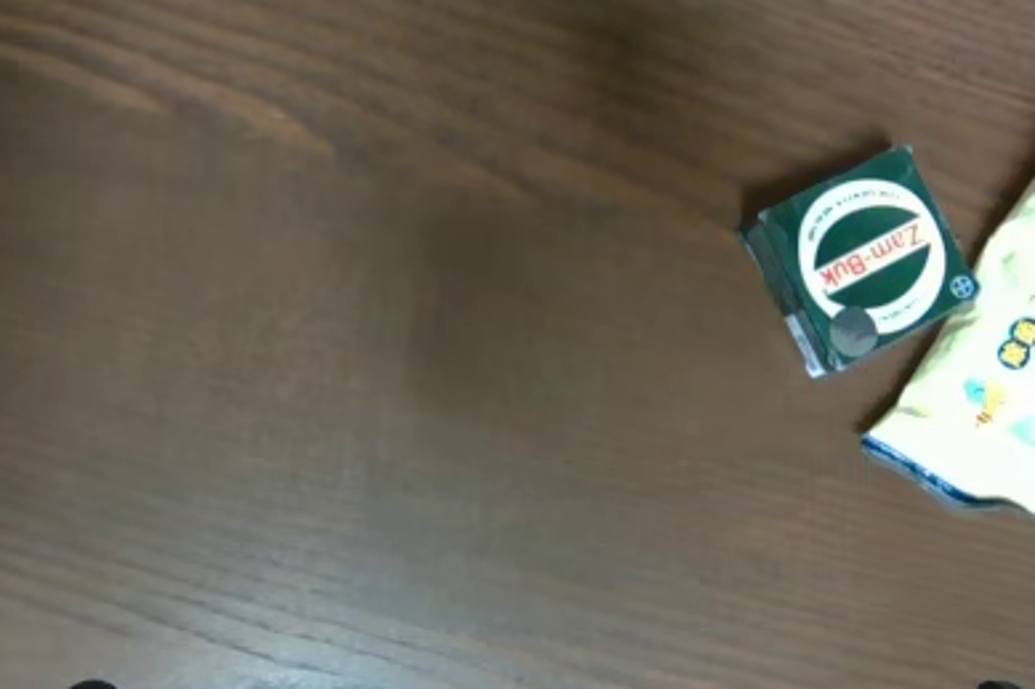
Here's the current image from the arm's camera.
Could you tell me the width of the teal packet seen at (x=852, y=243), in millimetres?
approximately 65 millimetres

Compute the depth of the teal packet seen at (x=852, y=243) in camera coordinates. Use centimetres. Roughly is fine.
approximately 30 centimetres

